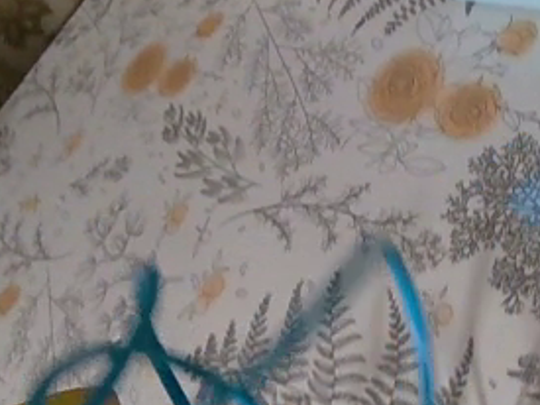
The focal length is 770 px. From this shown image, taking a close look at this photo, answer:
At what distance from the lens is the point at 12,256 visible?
0.501m

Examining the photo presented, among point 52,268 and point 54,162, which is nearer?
point 52,268

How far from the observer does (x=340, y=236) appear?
0.336 metres

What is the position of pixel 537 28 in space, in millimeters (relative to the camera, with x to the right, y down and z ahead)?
(115, -75, 315)

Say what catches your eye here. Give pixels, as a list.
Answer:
- cables (425, 362)

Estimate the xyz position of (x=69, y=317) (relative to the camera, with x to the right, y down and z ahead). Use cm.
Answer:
(-10.5, 6.0, 43.4)

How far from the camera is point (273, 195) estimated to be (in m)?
0.374

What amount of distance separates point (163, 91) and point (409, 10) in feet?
0.571

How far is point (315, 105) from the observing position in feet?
1.264

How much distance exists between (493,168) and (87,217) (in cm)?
25.9

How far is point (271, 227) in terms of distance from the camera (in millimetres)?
366

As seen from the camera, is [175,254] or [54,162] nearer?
[175,254]

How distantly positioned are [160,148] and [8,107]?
20.9cm

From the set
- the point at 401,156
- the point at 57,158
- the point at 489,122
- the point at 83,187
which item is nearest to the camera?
the point at 489,122

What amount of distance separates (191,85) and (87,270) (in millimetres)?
120

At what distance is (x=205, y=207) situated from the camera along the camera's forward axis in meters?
0.403

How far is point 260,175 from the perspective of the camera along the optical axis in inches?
15.25

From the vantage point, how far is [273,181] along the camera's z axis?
37.8 centimetres
